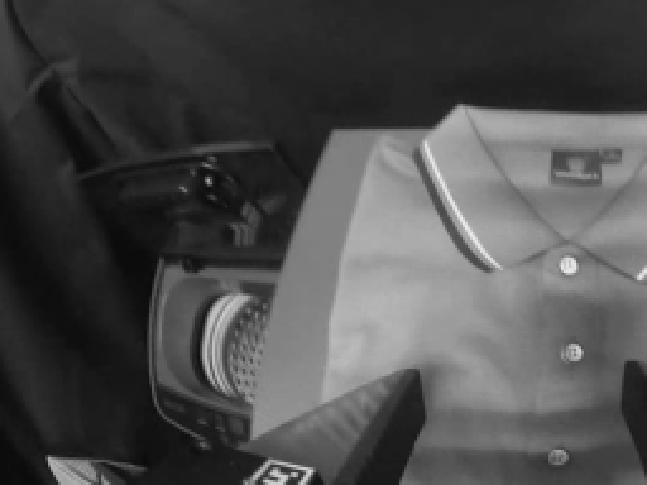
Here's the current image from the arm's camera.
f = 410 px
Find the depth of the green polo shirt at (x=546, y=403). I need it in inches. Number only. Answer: 6.8
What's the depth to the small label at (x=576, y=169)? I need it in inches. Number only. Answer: 9.5
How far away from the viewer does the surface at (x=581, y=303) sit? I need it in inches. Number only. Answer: 7.4
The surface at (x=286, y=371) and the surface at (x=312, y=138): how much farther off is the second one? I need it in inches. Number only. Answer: 23.9
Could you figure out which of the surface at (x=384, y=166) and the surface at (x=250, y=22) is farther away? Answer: surface at (x=250, y=22)
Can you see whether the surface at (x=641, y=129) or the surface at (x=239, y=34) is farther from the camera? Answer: surface at (x=239, y=34)
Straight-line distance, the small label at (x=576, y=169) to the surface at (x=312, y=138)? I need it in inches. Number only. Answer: 27.3
